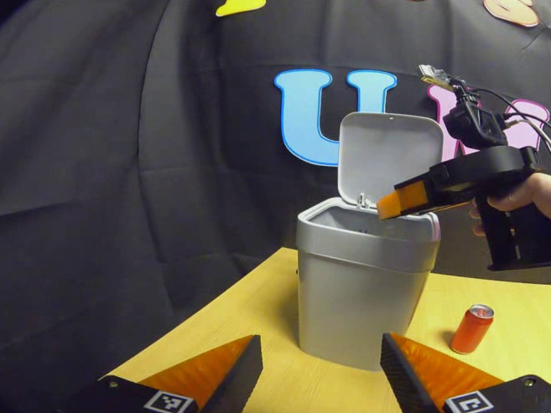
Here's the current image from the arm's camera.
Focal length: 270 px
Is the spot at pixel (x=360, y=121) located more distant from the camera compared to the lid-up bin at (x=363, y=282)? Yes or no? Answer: Yes.
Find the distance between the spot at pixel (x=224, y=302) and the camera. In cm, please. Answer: Somewhere near 61.5 cm.
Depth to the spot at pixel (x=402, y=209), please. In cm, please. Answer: Close to 23.2 cm.
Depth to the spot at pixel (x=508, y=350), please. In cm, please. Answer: Estimated at 33.0 cm.
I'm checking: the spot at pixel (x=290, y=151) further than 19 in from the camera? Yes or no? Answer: Yes.
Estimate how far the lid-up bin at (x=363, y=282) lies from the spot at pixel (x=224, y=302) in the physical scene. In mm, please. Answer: That's roughly 401 mm.
